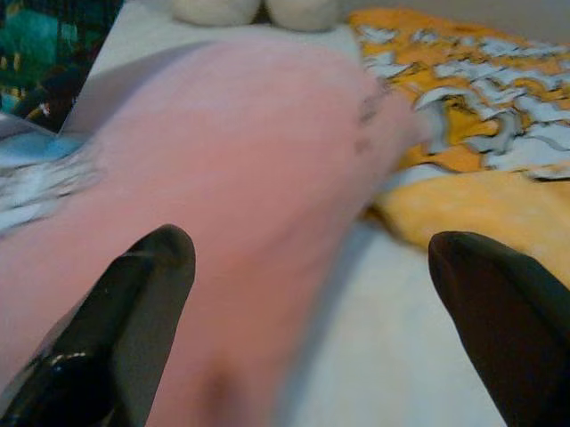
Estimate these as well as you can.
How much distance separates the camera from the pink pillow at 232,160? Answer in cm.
21.9
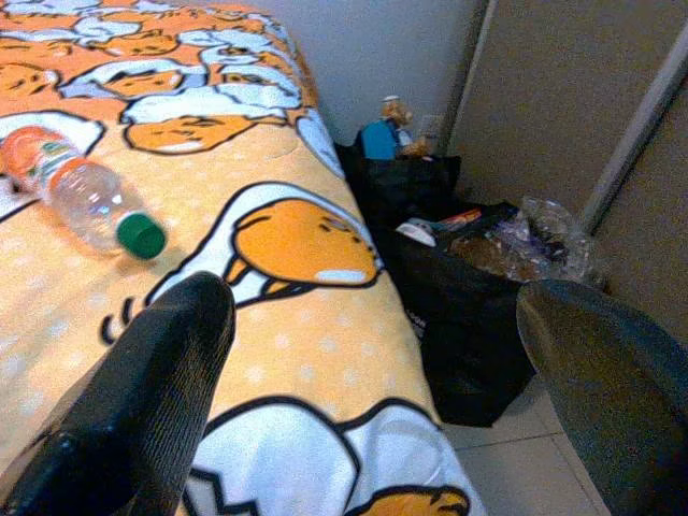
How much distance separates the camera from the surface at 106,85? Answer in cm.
56.0
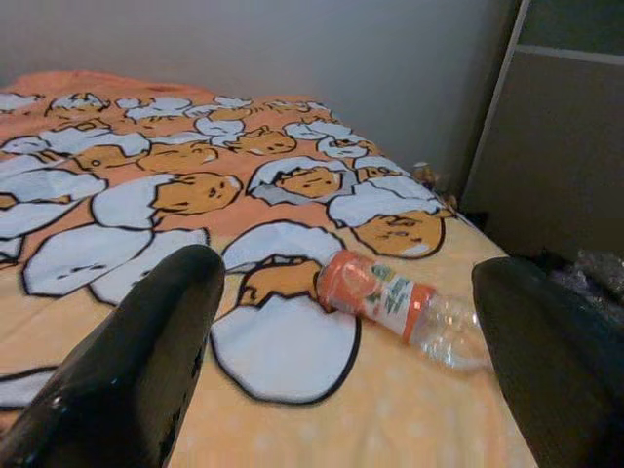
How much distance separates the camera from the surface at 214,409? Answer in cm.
25.7
